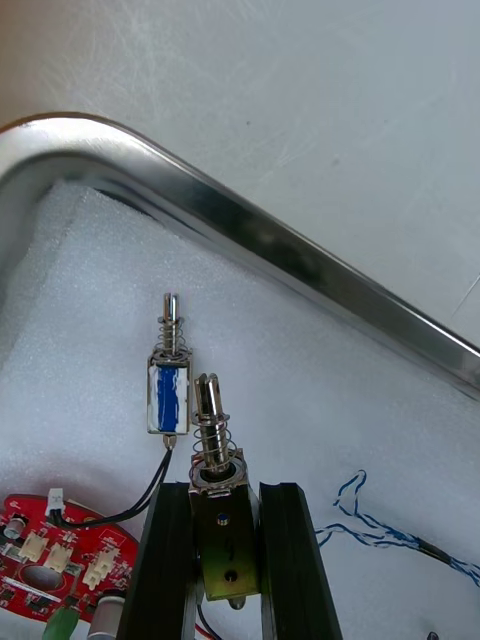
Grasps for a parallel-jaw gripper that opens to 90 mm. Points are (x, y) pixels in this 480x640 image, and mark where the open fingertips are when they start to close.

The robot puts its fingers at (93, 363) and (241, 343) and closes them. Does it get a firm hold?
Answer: Yes

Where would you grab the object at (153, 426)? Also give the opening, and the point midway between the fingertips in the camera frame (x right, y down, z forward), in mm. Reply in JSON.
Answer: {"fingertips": [[120, 361], [219, 360]], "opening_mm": 38, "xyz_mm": [-23, 20, 151]}

